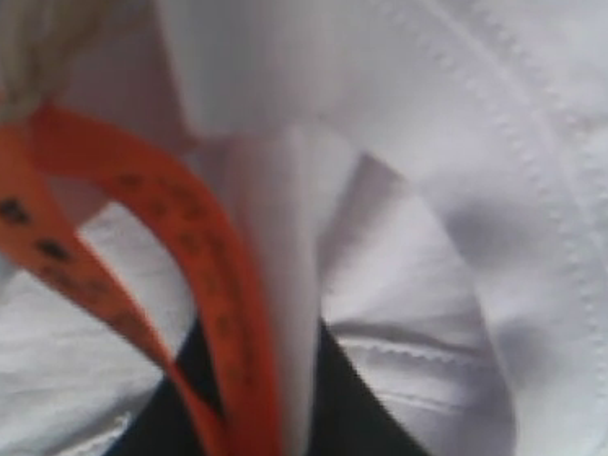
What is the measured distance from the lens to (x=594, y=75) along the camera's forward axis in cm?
11.7

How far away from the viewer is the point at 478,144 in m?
0.118

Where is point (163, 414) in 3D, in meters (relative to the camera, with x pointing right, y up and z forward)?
(-0.015, -0.020, 0.087)

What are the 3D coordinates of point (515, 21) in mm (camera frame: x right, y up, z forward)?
(29, 28, 110)

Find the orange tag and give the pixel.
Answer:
(144, 207)

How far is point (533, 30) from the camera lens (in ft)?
0.365

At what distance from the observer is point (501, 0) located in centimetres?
10.8

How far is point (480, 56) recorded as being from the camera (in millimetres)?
111

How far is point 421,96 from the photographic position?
0.113 meters

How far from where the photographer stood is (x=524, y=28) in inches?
4.36

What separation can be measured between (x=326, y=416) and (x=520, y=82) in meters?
0.056

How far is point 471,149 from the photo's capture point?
119 mm
